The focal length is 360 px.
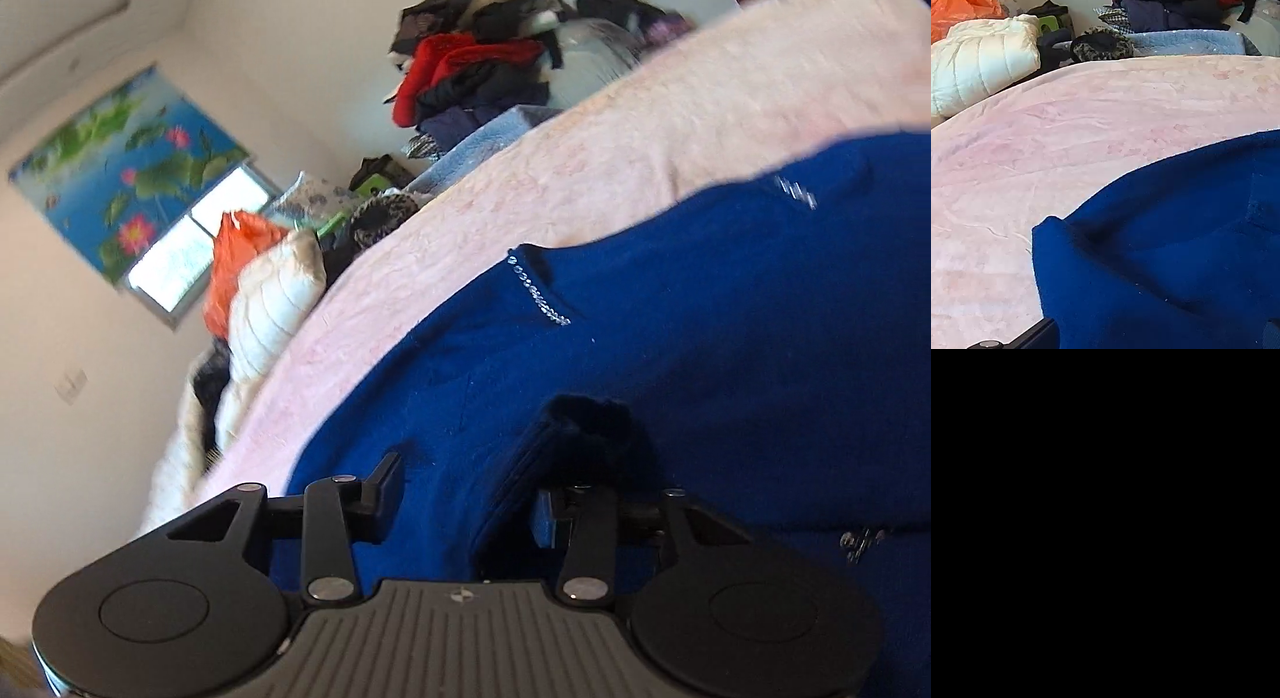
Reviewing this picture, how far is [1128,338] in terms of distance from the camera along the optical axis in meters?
0.16

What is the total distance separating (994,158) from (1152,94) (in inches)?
9.64

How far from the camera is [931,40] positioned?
86.5 centimetres

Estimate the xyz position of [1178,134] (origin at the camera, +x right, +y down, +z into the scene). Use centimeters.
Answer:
(8.1, -4.6, 39.9)

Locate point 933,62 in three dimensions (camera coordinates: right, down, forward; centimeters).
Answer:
(-41.8, -28.1, 76.8)

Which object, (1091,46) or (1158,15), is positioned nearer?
(1091,46)

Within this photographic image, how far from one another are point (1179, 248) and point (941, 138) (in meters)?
0.51

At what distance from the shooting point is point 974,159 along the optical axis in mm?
459

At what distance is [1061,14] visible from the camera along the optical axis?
2618 mm

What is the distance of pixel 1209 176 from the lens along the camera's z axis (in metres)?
0.29

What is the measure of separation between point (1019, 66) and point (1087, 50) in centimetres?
16.7

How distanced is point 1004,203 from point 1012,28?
590 millimetres

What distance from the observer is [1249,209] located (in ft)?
0.83

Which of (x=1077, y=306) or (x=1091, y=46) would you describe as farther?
(x=1091, y=46)

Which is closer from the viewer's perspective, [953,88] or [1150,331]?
[1150,331]

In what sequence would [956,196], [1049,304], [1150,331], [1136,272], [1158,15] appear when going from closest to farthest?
[1150,331] → [1049,304] → [1136,272] → [956,196] → [1158,15]

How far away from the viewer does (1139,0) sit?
65.18 inches

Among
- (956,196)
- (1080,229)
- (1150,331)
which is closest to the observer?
(1150,331)

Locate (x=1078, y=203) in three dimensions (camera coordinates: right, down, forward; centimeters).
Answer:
(-2.4, 2.5, 32.2)

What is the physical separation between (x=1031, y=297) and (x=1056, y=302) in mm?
60

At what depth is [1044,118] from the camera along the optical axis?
0.52 metres

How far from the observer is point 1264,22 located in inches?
63.86

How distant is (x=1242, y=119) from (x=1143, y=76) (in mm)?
250
